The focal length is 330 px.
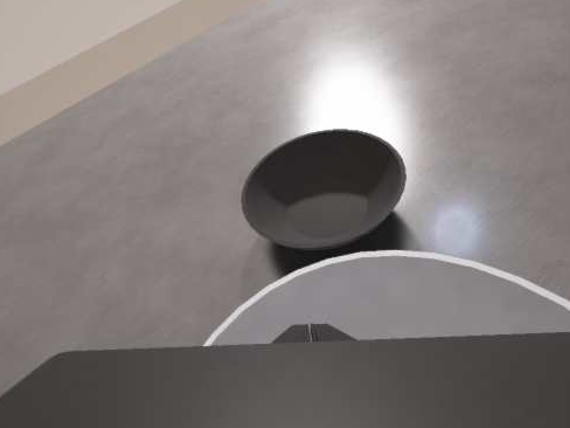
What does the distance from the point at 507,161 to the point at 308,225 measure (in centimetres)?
15.1

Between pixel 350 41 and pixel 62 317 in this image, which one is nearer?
pixel 62 317

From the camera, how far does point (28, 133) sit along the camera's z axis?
542 millimetres

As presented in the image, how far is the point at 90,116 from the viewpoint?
0.519 metres

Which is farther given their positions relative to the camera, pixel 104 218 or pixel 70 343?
pixel 104 218

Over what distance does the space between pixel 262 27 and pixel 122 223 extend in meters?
0.429

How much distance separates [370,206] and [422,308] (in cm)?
9.8

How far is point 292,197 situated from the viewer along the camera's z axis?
0.273m

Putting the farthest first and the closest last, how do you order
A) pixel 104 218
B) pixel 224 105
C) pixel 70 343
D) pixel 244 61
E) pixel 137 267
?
pixel 244 61
pixel 224 105
pixel 104 218
pixel 137 267
pixel 70 343

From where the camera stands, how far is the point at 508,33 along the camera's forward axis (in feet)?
1.149

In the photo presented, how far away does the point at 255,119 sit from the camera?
376mm

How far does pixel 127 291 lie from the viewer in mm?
260

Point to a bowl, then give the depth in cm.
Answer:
[324, 188], 26.9 cm

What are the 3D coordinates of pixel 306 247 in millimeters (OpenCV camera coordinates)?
(13, 20, 200)

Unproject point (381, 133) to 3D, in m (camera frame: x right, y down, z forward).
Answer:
(0.087, -0.072, 0.301)

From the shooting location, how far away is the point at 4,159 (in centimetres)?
50.0

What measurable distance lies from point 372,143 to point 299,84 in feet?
0.616

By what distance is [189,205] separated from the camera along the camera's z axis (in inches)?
12.17
